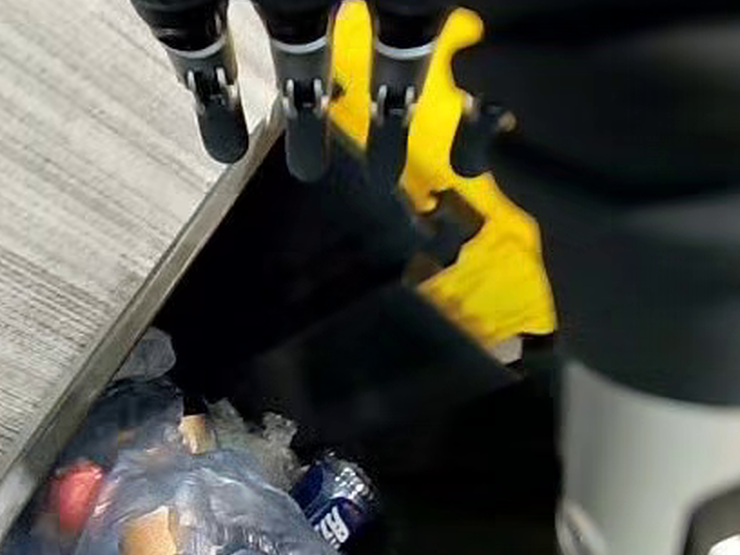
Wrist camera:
Operator: Given the spot at <690, 321> and the spot at <231, 97>, return the one farther from the camera.
Robot: The spot at <231, 97>
Operator: Given the spot at <644, 343> and the spot at <155, 4>, return the one farther from the camera.
Robot: The spot at <155, 4>
Operator: Given the spot at <57, 158> and the spot at <661, 447>, return the one farther from the camera.
Robot: The spot at <57, 158>
